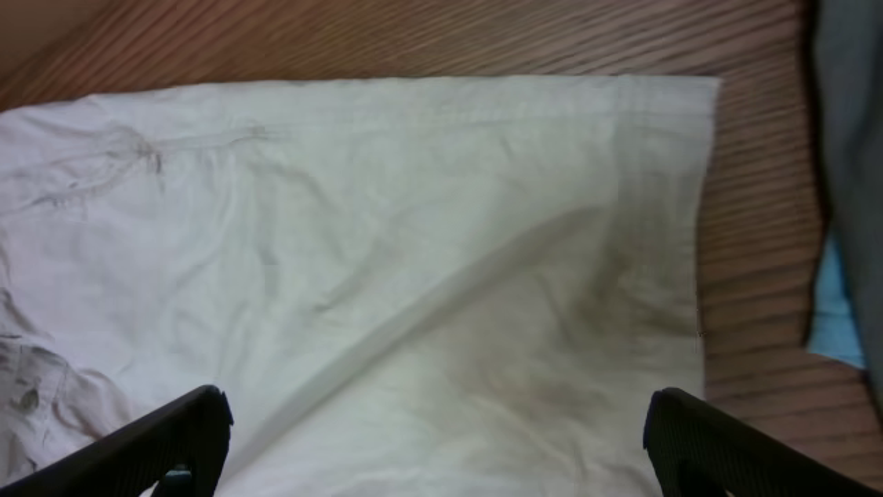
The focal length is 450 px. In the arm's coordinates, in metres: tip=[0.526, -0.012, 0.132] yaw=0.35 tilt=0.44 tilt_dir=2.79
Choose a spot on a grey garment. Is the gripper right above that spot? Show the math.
Grey garment: pixel (853, 167)
Going straight down, the gripper lands at: (531, 279)
Error right in the image ~ 0.119 m
Error up in the image ~ 0.055 m
Image right, in the arm's axes = (cos(yaw), sin(yaw)) = (cos(0.35), sin(0.35)) = (0.939, 0.343)
Image up, in the arm's axes = (-sin(yaw), cos(yaw)) = (-0.343, 0.939)
Move = error right * image right + error up * image up = 0.119 * (0.939, 0.343) + 0.055 * (-0.343, 0.939) = (0.093, 0.092) m
Goal = tip + move = (0.526, -0.012) + (0.093, 0.092) = (0.619, 0.080) m
Length of the move = sqrt(0.093**2 + 0.092**2) = 0.131 m
Lined up (within 0.02 m)? 0.131 >= 0.02, so no
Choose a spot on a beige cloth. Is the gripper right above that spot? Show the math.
Beige cloth: pixel (384, 253)
Going straight down, the gripper lands at: (531, 279)
Error right in the image ~ -0.081 m
Error up in the image ~ 0.008 m
Image right, in the arm's axes = (cos(yaw), sin(yaw)) = (cos(0.35), sin(0.35)) = (0.939, 0.343)
Image up, in the arm's axes = (-sin(yaw), cos(yaw)) = (-0.343, 0.939)
Move = error right * image right + error up * image up = -0.081 * (0.939, 0.343) + 0.008 * (-0.343, 0.939) = (-0.079, -0.020) m
Goal = tip + move = (0.526, -0.012) + (-0.079, -0.020) = (0.447, -0.032) m
Length of the move = sqrt((-0.079)**2 + (-0.020)**2) = 0.081 m
Lined up (within 0.02 m)? 0.081 >= 0.02, so no
